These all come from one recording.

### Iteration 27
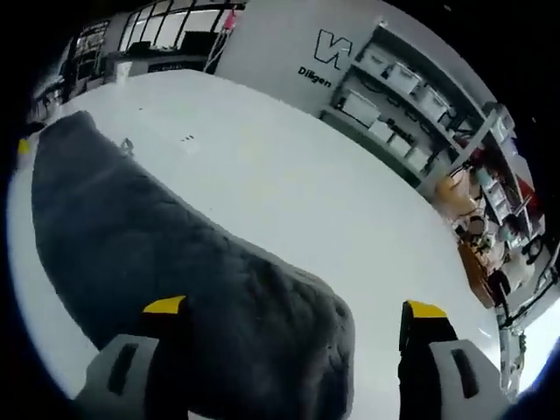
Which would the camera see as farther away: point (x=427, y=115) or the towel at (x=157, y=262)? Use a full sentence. When point (x=427, y=115) and the towel at (x=157, y=262) are compared by camera distance, the farther is point (x=427, y=115).
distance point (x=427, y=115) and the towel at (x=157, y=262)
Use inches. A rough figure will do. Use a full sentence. Between point (x=427, y=115) and the towel at (x=157, y=262), the distance is 80 inches.
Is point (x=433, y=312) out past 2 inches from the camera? yep

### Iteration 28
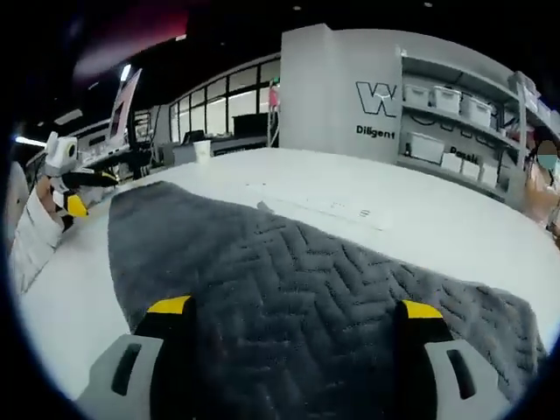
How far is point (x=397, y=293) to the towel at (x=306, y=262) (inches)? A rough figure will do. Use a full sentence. As the crow flies, point (x=397, y=293) to the towel at (x=306, y=262) is 3 inches.
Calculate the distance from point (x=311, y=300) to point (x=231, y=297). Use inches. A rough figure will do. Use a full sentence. The direct distance between point (x=311, y=300) and point (x=231, y=297) works out to 2 inches.
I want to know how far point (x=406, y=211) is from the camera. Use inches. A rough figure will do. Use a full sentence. The z-distance from the camera to point (x=406, y=211) is 11 inches.

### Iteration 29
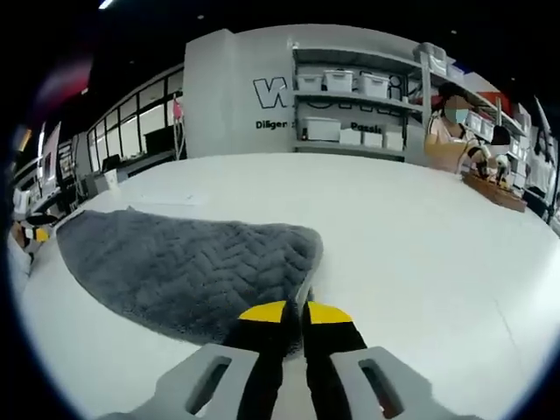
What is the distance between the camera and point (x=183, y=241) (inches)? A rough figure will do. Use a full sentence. The depth at point (x=183, y=241) is 8 inches.
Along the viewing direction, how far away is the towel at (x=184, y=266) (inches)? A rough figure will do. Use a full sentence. From the viewpoint of this photo, the towel at (x=184, y=266) is 6 inches away.
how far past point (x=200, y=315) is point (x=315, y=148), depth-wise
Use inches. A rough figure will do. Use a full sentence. Along the optical axis, point (x=315, y=148) lies beyond point (x=200, y=315) by 84 inches.

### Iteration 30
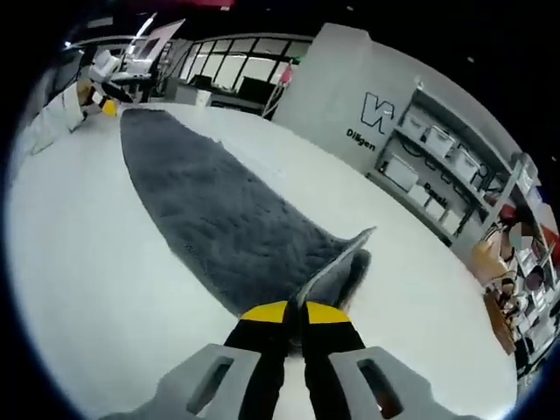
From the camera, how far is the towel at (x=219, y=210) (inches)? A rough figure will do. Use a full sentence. Measured from the camera, the towel at (x=219, y=210) is 8 inches away.
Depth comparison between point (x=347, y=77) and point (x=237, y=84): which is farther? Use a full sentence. Of point (x=347, y=77) and point (x=237, y=84), the one with the larger depth is point (x=237, y=84).
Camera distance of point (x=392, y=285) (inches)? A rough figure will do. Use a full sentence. The range from the camera to point (x=392, y=285) is 9 inches.

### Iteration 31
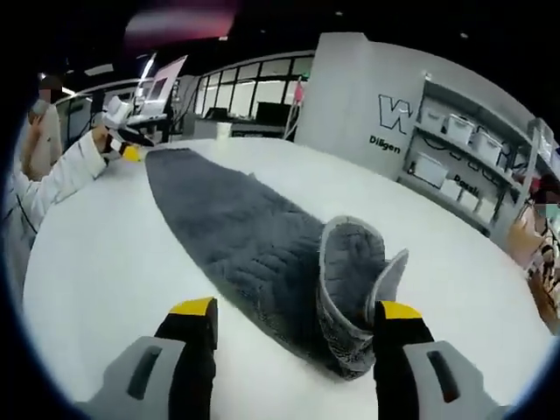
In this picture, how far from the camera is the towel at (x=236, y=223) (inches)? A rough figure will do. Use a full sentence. The towel at (x=236, y=223) sits 9 inches from the camera.
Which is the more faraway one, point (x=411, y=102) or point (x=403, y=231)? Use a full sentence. Checking point (x=411, y=102) against point (x=403, y=231), the farther from the camera turns out to be point (x=411, y=102).
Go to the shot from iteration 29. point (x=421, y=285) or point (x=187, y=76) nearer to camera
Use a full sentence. Looking at point (x=421, y=285) and point (x=187, y=76), what sits nearer the lens is point (x=421, y=285).
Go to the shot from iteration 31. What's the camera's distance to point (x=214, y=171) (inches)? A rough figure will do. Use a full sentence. The depth of point (x=214, y=171) is 15 inches.
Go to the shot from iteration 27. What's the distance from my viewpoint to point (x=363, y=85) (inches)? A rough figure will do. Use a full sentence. Measured from the camera, point (x=363, y=85) is 67 inches away.
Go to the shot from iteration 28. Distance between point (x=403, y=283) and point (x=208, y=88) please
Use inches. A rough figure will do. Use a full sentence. The direct distance between point (x=403, y=283) and point (x=208, y=88) works out to 220 inches.
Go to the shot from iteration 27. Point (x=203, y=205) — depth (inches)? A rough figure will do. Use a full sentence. Point (x=203, y=205) sits 8 inches from the camera.
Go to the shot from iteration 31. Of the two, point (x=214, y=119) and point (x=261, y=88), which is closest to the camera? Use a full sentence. Between point (x=261, y=88) and point (x=214, y=119), the nearer to the camera turns out to be point (x=214, y=119).
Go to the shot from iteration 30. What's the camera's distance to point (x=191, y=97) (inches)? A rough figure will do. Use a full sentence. Point (x=191, y=97) sits 73 inches from the camera.
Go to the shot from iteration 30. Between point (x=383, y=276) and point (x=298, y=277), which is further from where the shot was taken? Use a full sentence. Between point (x=298, y=277) and point (x=383, y=276), the one lying at greater depth is point (x=383, y=276).
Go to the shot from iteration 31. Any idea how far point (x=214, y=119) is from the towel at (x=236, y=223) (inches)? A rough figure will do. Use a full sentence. The Euclidean distance from point (x=214, y=119) to the towel at (x=236, y=223) measures 113 inches.
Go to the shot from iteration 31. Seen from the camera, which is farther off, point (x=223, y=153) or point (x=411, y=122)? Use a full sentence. Measured from the camera, the farther of point (x=223, y=153) and point (x=411, y=122) is point (x=411, y=122).
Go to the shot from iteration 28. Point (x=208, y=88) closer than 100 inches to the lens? nope
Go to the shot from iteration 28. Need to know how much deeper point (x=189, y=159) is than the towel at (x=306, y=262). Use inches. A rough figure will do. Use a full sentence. Compared with the towel at (x=306, y=262), point (x=189, y=159) is farther from the lens by 80 inches.
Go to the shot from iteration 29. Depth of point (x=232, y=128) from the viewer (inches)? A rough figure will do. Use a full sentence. The camera is separated from point (x=232, y=128) by 93 inches.
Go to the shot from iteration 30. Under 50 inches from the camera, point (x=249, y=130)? yep
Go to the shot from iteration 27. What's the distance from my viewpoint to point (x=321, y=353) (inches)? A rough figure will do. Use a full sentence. The depth at point (x=321, y=353) is 5 inches.
